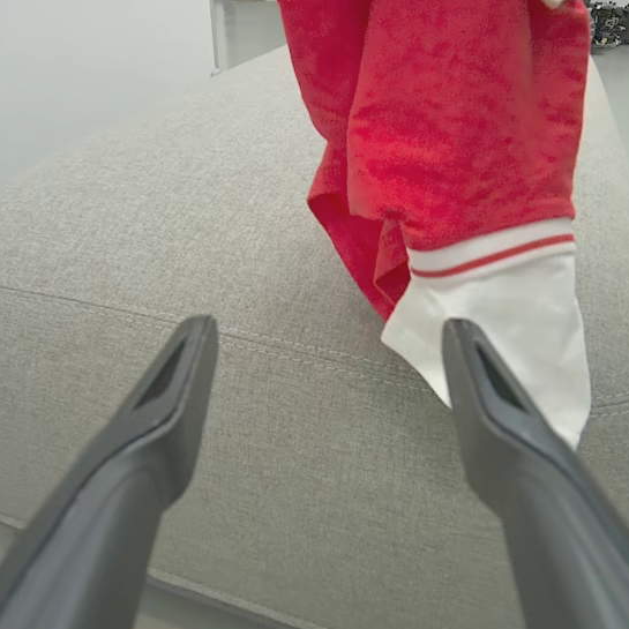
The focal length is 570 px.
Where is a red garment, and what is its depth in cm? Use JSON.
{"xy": [437, 59], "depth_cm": 20.4}
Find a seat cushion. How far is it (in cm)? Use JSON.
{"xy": [330, 534], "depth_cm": 31.5}
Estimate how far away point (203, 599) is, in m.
0.413
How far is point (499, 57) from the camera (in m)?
0.203
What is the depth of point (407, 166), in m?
0.220
